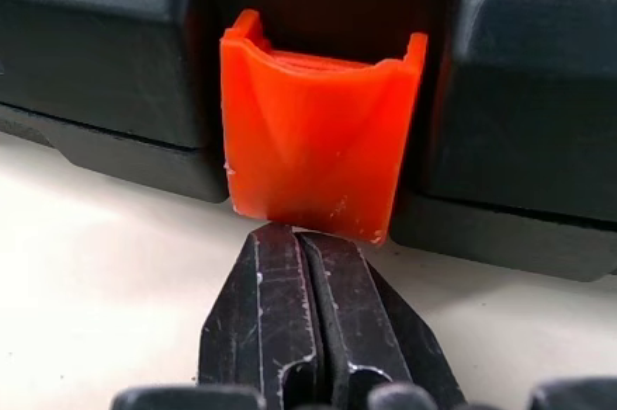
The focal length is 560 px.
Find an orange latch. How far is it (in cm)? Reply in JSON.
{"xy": [316, 125], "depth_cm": 7.2}
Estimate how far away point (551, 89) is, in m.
0.064
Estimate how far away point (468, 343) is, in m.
0.101
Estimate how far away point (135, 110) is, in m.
0.087
